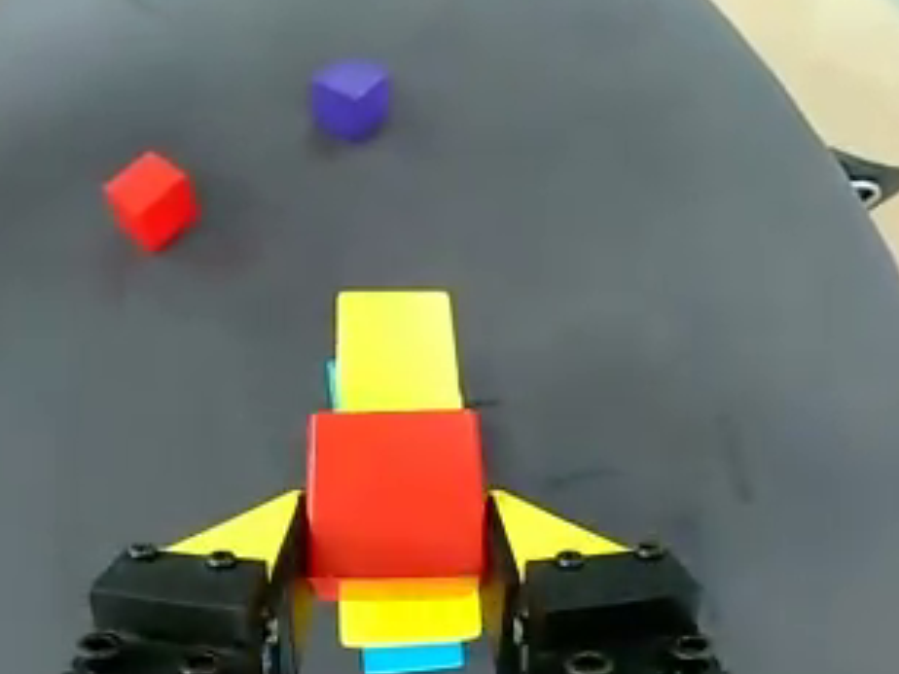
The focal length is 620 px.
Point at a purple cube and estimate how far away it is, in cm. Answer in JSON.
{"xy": [351, 94], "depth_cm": 31.0}
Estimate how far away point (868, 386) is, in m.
0.25
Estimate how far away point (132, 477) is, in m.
0.21
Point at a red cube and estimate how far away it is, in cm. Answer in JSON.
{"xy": [156, 202], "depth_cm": 26.1}
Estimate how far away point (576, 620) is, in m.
0.07
